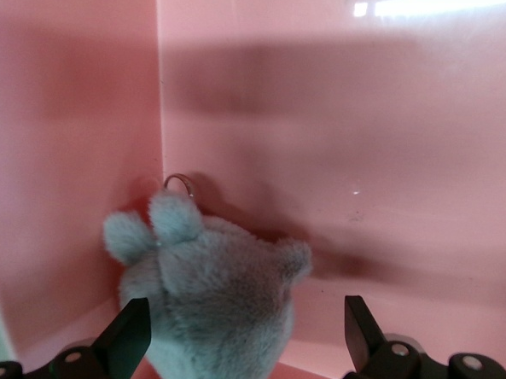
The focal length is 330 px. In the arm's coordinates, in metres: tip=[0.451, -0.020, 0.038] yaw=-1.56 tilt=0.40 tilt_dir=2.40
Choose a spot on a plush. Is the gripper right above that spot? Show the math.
Plush: pixel (217, 283)
Going straight down, the gripper lands at: (247, 302)
Offset right in the picture ≈ -0.007 m
Offset up in the picture ≈ 0.024 m
Picture right, in the arm's axes = (cos(yaw), sin(yaw)) = (cos(-1.56), sin(-1.56)) = (0.011, -1.000)
Picture up, in the arm's axes = (-sin(yaw), cos(yaw)) = (1.000, 0.011)
Move = offset right × picture right + offset up × picture up = -0.007 × (0.011, -1.000) + 0.024 × (1.000, 0.011) = (0.024, 0.007) m
New position = tip + move = (0.451, -0.020) + (0.024, 0.007) = (0.475, -0.013) m
Length of the move = √(0.024² + 0.007²) = 0.025 m
Lined up (within 0.02 m)? 0.025 ≥ 0.02, so no
